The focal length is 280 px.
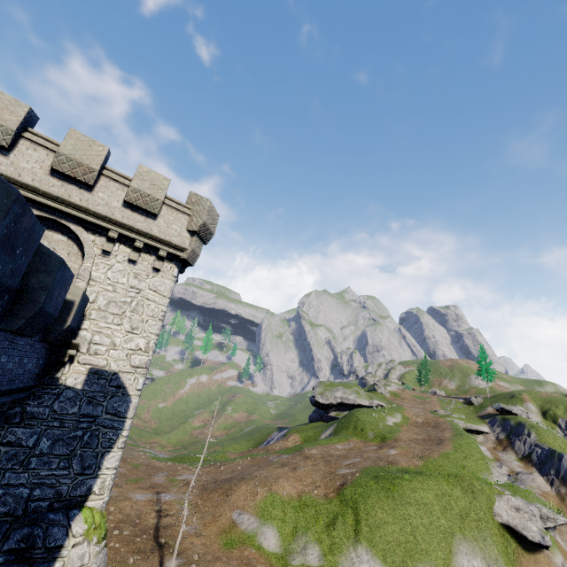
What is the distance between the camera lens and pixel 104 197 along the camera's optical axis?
1149cm

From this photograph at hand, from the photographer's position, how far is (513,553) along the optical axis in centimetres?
1989

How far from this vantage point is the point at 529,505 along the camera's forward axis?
20.8m

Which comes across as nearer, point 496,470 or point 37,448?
point 37,448

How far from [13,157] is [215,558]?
74.9 feet

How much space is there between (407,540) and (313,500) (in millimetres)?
7003

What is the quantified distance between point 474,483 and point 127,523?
25.6 meters

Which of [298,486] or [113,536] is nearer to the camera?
[113,536]

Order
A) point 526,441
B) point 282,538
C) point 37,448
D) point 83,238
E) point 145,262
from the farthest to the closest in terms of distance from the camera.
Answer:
point 526,441
point 282,538
point 145,262
point 83,238
point 37,448

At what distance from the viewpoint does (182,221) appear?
43.6ft

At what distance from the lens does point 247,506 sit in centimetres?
2173

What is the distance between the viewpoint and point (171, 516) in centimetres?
2028

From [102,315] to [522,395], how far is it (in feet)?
220

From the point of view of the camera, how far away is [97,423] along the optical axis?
1028 cm

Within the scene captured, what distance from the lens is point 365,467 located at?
26.6 metres

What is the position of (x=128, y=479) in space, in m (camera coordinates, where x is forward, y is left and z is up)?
(24.61, 13.50, -17.03)

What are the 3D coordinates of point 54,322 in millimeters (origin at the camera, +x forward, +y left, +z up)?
(8656, 6993, -1204)

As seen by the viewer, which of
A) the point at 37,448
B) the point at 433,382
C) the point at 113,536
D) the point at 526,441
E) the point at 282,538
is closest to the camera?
the point at 37,448

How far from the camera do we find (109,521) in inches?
704

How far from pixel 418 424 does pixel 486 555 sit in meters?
22.7

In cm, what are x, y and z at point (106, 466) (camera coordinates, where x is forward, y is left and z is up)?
(1020, 636, -658)

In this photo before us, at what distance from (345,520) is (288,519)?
428cm

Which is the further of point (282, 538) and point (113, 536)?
point (282, 538)
